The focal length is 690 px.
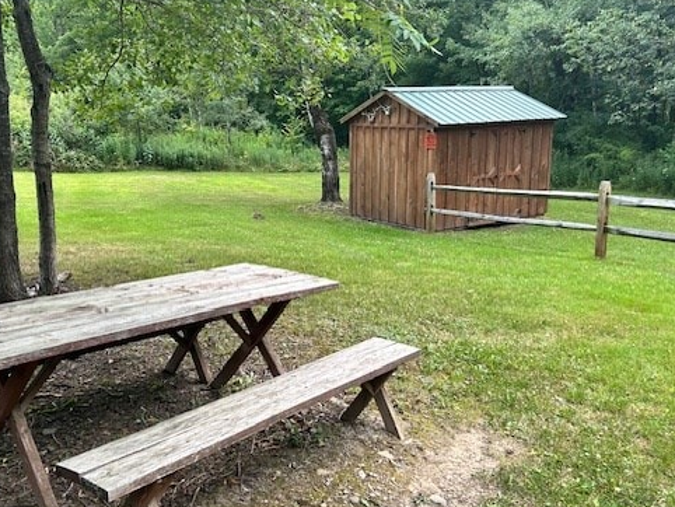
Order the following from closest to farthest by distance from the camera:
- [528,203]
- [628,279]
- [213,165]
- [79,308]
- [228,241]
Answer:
[79,308] → [628,279] → [228,241] → [528,203] → [213,165]

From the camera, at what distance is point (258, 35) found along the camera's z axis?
5455 millimetres

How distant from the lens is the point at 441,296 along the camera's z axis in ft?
20.8

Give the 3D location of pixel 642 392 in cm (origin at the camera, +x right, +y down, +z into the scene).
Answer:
(180, 82, 414)

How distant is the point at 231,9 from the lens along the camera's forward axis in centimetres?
527

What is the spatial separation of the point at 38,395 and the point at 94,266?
3.73 metres

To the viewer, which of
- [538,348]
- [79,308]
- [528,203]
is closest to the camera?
[79,308]

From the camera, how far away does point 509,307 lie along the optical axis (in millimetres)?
5975

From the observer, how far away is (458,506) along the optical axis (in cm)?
292

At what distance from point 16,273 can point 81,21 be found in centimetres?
418

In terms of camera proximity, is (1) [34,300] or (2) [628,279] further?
(2) [628,279]

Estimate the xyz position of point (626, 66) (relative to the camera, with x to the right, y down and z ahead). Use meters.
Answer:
(6.88, -4.45, 16.70)

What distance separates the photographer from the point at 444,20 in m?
16.9

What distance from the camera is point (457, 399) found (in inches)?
159

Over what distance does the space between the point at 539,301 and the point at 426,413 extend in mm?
2710

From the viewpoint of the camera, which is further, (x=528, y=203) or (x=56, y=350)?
(x=528, y=203)

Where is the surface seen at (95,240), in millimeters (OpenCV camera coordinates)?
(-3187, -176, 9089)

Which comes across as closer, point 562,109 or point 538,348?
point 538,348

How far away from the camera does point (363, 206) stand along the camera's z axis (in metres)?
12.1

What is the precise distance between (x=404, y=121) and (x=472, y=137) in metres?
1.11

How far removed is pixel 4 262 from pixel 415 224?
7038 mm

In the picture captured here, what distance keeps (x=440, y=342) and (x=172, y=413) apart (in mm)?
2077

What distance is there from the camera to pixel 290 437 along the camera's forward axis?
3466 mm
